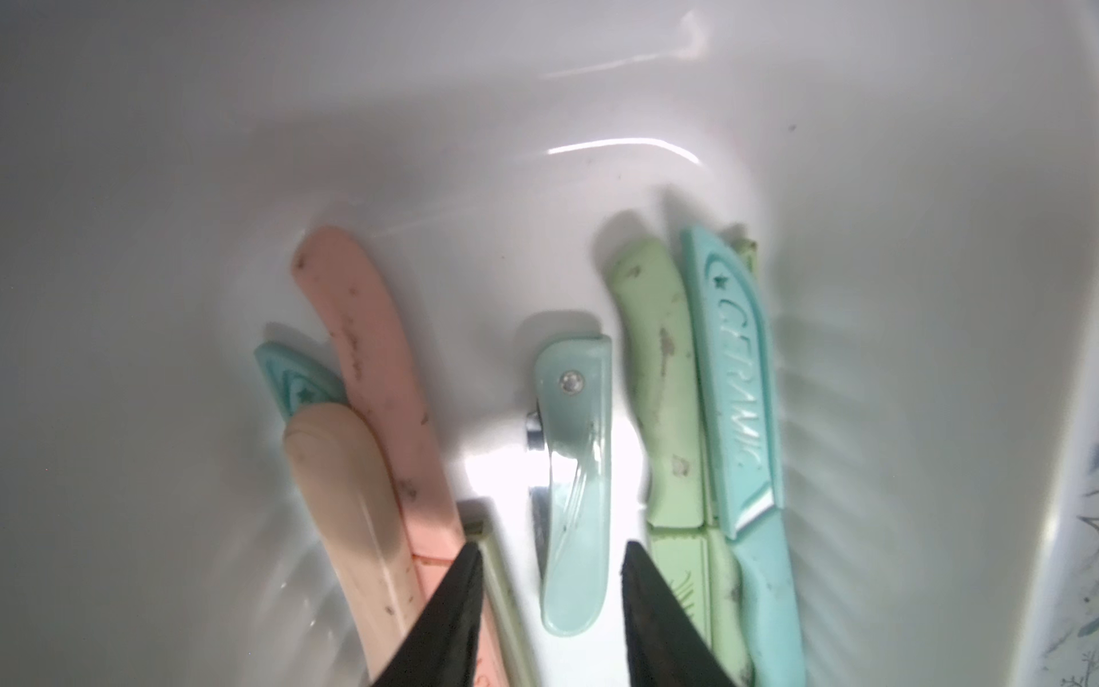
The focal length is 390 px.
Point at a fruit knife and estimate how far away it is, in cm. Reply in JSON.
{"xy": [573, 452], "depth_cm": 11.5}
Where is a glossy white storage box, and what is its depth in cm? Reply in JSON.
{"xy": [237, 148], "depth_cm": 8.9}
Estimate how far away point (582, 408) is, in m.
0.112
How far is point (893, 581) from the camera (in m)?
0.092
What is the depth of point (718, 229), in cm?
10.3
